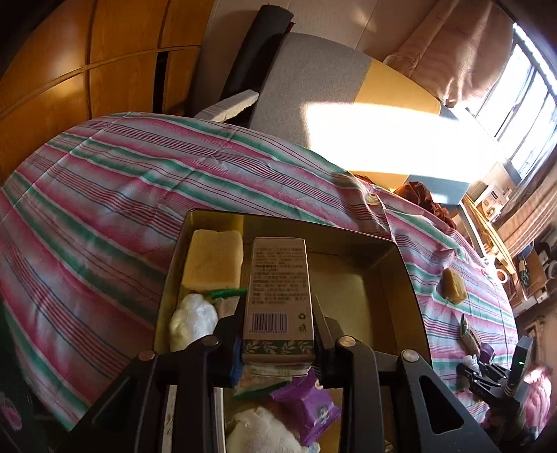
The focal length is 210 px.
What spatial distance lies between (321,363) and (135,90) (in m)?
1.047

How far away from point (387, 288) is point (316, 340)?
0.790 ft

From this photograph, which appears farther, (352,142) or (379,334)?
(352,142)

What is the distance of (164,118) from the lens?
1.273 feet

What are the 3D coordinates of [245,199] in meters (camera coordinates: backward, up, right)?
(-0.315, 0.067, -0.048)

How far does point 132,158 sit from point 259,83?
2.467ft

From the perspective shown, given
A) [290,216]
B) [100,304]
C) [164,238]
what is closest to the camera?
[100,304]

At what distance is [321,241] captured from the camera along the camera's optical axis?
270 millimetres

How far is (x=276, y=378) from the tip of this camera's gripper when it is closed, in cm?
8.9

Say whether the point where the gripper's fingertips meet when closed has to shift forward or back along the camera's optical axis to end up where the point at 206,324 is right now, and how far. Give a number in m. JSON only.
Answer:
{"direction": "forward", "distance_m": 0.037}

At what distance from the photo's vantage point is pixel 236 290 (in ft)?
0.678

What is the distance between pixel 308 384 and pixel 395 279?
7.37 inches

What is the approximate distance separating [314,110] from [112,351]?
3.135ft

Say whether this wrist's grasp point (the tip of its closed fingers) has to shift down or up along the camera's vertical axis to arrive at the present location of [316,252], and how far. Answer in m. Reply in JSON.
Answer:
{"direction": "up", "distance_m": 0.024}

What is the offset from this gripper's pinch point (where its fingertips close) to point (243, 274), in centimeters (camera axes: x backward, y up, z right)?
(-10.8, 0.0, -3.7)

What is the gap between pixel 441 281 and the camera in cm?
34.3

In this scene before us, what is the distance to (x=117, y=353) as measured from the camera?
145 mm

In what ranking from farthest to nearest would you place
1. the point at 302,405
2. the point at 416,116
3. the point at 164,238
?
the point at 416,116
the point at 164,238
the point at 302,405

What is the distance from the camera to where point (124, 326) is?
0.164 m

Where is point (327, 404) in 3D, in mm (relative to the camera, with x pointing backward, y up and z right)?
(-142, -137, 43)

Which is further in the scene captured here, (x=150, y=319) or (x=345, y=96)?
(x=345, y=96)

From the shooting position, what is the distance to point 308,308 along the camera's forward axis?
91mm

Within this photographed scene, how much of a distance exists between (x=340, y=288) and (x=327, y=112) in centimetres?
78.3

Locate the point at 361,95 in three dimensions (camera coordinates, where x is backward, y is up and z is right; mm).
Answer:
(-671, 607, 345)

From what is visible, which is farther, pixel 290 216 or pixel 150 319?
pixel 290 216

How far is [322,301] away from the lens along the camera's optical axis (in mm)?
246

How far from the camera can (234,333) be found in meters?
0.081
